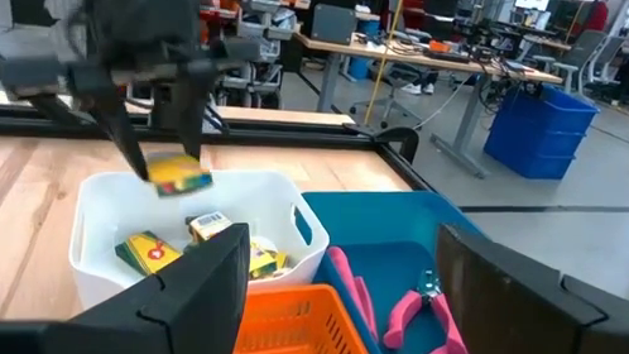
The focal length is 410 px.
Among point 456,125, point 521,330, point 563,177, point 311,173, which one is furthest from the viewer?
point 456,125

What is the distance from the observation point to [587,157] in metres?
3.894

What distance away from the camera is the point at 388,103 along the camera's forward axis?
3596 mm

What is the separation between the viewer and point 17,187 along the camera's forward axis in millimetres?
450

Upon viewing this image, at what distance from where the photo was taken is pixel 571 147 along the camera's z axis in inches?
120.46

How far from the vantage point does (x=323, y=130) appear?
76.1 cm

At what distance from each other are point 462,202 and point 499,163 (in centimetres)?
95.4

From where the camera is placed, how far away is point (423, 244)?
0.504 metres

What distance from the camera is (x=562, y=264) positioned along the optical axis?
84.38 inches

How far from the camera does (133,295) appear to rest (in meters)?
0.066

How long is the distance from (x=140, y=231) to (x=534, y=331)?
374mm

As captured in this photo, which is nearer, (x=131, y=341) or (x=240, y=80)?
(x=131, y=341)

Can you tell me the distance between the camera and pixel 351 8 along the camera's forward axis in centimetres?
220.4

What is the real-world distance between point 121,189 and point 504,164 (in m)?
3.376

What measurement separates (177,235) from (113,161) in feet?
0.672

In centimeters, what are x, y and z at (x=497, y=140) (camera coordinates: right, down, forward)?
(147.4, -29.3, 334.8)

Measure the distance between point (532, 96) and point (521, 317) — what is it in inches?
131.25

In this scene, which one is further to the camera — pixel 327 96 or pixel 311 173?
pixel 327 96

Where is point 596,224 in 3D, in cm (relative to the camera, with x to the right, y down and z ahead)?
(179.2, 30.0, 264.3)

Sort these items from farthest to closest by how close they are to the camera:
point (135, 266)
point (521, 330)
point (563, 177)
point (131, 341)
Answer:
point (563, 177) → point (135, 266) → point (521, 330) → point (131, 341)

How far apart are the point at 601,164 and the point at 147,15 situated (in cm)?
445.7

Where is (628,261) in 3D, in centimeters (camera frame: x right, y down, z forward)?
(173.9, 46.5, 231.3)
